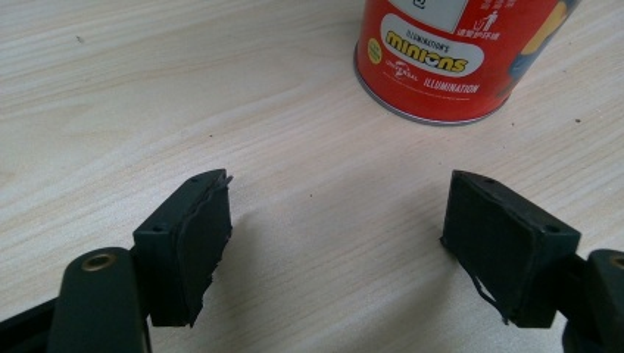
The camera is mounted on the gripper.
depth from camera for the point at (298, 74)
Answer in inches. Number only. -> 5.5
Along the viewing direction, how far away is the point at (52, 237) in inches? Number only. -> 4.1
Say how far the point at (177, 302) is from the point at (346, 228). Answer in inches. Number only. -> 2.3
How far apart, point to point, are the point at (91, 18) and the point at (52, 237) in inches? Number only. -> 4.6
How far from the camera would you say the point at (91, 18) is in inches? Number only. -> 6.2
What's the distance between the point at (345, 97) and the point at (298, 74) in inches? Number only. -> 0.9
